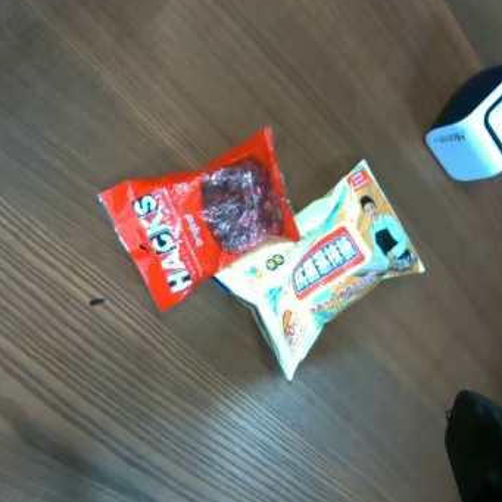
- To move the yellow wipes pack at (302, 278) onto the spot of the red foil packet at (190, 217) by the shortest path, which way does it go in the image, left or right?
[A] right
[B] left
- B
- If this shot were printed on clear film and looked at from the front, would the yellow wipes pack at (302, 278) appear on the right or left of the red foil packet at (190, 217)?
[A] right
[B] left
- A
